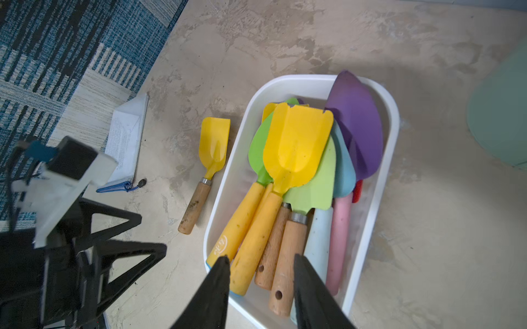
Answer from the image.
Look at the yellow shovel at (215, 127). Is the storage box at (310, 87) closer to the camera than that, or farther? Closer.
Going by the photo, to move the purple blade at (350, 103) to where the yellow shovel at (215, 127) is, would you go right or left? Left.
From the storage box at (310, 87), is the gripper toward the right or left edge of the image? Left.
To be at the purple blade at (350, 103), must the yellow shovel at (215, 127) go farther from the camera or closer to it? Closer.
